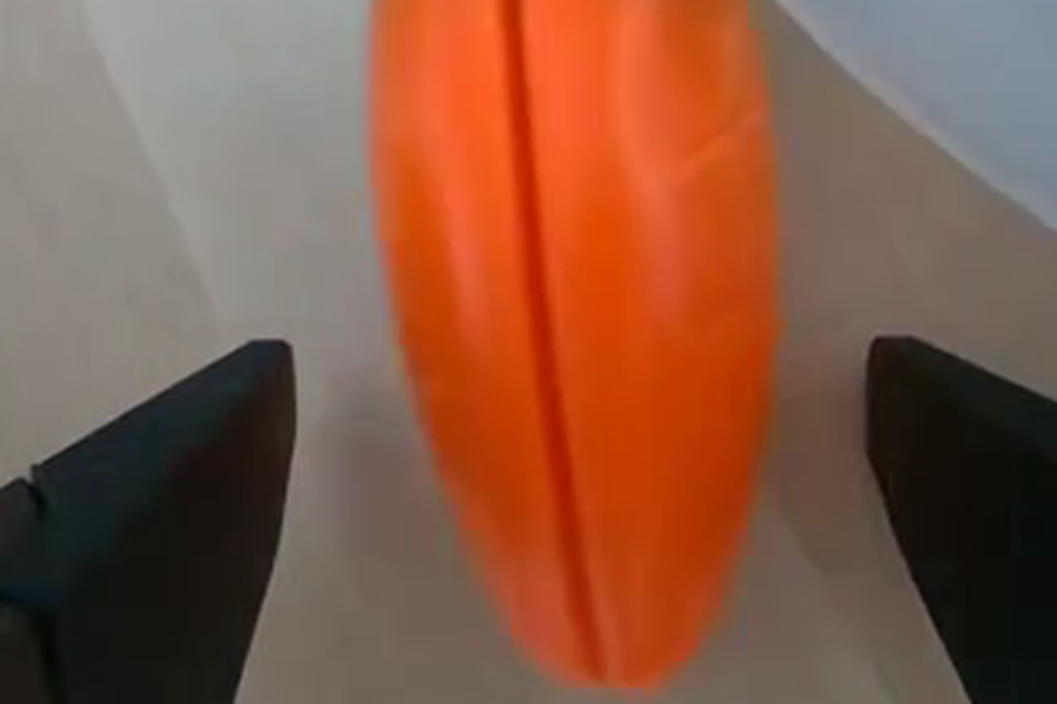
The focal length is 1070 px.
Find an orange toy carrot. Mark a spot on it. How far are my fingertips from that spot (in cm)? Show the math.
Where the fingertips would meet: pixel (591, 397), depth ~ 11.0 cm
Orange toy carrot: pixel (574, 195), depth ~ 8.6 cm
Ahead = object depth - fingertip depth = 8.6 - 11.0 = -2.4 cm
Right of the fingertips ~ -0.4 cm
Down from the fingertips ~ -2.0 cm
Distance = sqrt(ahead**2 + right**2 + down**2) = sqrt((-2.4)**2 + (-0.4)**2 + (-2.0)**2) = 3.1 cm
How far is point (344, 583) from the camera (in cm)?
11.6
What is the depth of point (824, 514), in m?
0.11
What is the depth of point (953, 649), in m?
0.09
